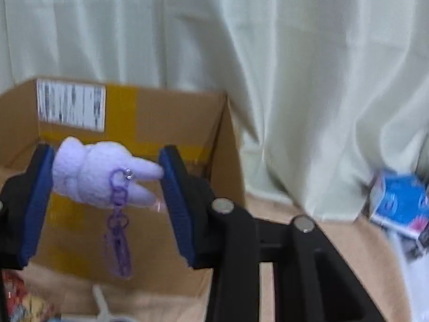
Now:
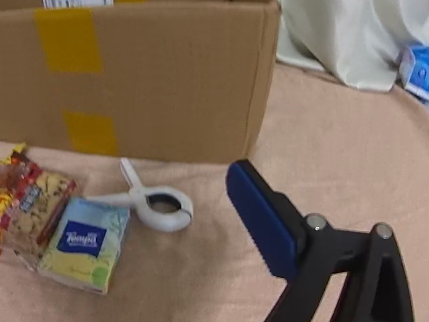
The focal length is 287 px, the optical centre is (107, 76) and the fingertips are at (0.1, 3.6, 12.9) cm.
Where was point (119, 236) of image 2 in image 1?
out of view
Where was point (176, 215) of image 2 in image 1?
out of view
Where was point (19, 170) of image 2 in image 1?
[7, 288]
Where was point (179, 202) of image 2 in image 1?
out of view
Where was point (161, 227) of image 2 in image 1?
out of view
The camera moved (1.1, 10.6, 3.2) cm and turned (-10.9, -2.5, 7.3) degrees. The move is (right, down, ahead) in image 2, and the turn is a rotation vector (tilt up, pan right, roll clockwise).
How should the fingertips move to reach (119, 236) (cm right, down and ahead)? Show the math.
Match in image 1: out of view, so can't triangulate
Depth ≈ 19.0 cm
Right of the camera ≈ 0.9 cm
Down from the camera ≈ 12.0 cm
From the fingertips = (right, down, depth) − fingertips = (0.9, 12.0, 19.0) − (0.1, 3.6, 12.9) = (0.8, 8.4, 6.1) cm
Between the fingers? no
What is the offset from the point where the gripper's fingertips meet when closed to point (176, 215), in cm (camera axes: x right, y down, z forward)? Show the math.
Match in image 1: out of view, so can't triangulate
Depth ≈ 20.3 cm
Right of the camera ≈ 5.4 cm
Down from the camera ≈ 11.0 cm
From the fingertips = (right, down, depth) − fingertips = (5.4, 11.0, 20.3) − (0.1, 3.6, 12.9) = (5.3, 7.4, 7.4) cm
Between the fingers? no
